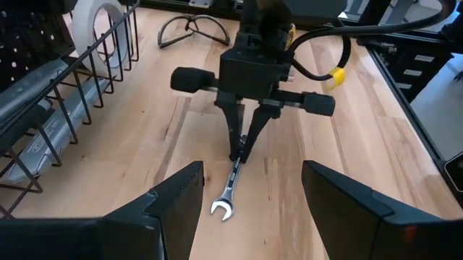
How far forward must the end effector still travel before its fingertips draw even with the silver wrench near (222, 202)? approx. 4.6 inches
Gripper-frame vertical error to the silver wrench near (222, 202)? down: 4.1 inches
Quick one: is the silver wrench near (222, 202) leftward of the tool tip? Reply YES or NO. YES
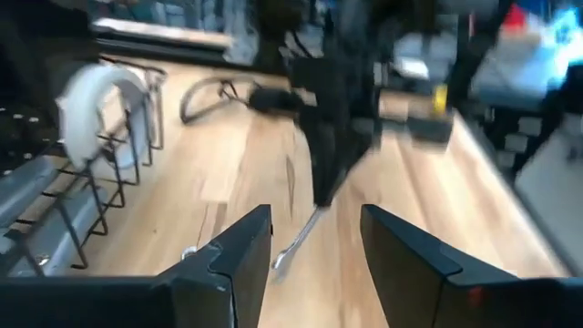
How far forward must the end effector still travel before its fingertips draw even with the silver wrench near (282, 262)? approx. 5.3 inches
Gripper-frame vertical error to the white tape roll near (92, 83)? up: 1.5 inches
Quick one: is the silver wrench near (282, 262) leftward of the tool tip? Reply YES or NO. YES
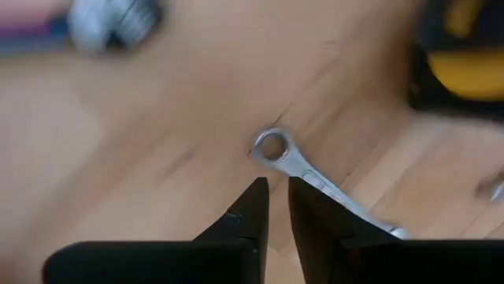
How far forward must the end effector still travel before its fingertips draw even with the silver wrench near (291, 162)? approx. 0.7 inches
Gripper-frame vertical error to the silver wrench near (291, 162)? up: 0.2 inches
